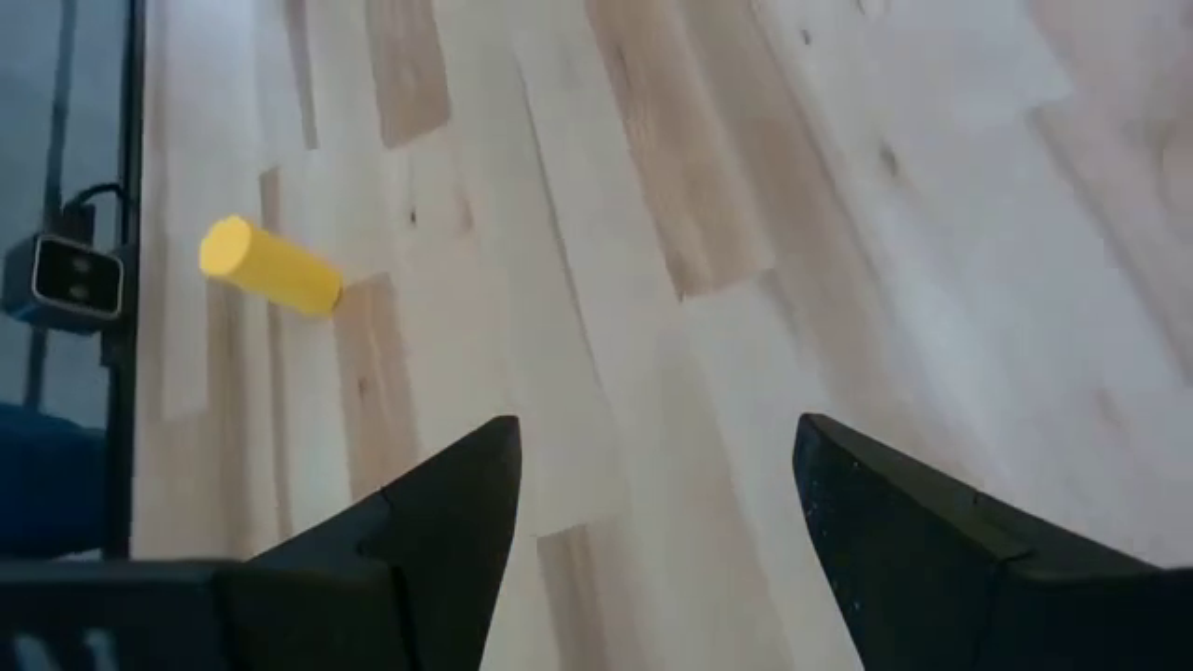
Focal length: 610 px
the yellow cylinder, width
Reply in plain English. Side to side, the width of the yellow cylinder is about 2.8 cm.
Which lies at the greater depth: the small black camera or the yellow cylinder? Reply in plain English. In terms of distance to the camera, between the small black camera and the yellow cylinder the larger belongs to the small black camera.
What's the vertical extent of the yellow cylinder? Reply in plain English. The yellow cylinder rises 6.0 cm from the work surface.
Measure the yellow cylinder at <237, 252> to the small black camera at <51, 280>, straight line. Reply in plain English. The 3D distance between the yellow cylinder at <237, 252> and the small black camera at <51, 280> comes to 15.1 cm.
